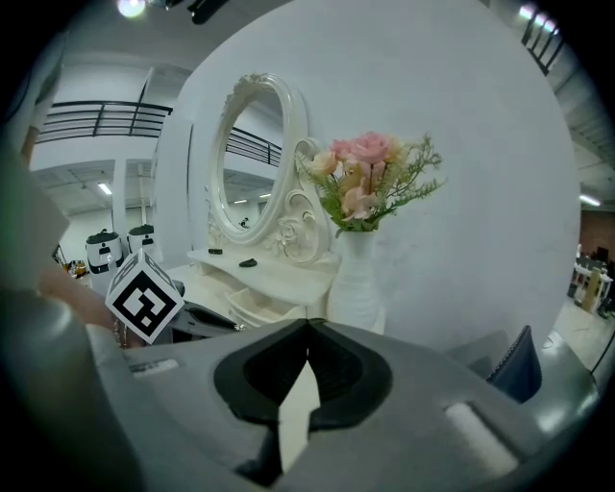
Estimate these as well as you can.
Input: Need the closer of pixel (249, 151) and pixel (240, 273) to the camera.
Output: Pixel (240, 273).
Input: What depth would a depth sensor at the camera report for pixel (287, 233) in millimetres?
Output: 370 mm.
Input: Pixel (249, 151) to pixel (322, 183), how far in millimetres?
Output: 523 mm.
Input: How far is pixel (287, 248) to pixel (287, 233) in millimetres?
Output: 49 mm.
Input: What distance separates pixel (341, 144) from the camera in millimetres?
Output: 176 mm.
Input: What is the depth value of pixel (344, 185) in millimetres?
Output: 180 mm.
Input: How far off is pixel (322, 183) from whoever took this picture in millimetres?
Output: 196 mm.
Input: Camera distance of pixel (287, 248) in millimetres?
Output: 397 mm.
